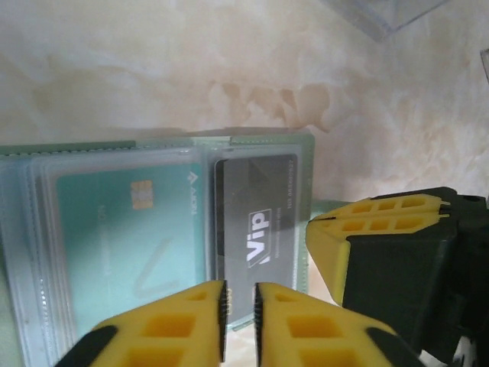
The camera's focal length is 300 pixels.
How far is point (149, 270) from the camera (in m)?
0.13
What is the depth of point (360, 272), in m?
0.13
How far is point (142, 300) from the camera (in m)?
0.13
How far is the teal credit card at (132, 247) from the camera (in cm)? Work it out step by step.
Physical size ~ 5.6 cm
Opposite edges: (65, 256), (203, 238)
Size in pixels = sqrt((203 - 65)**2 + (256 - 238)**2) = 139 px
Depth = focal length * physical size / size in pixels = 300 * 5.6 / 139 = 12.1 cm
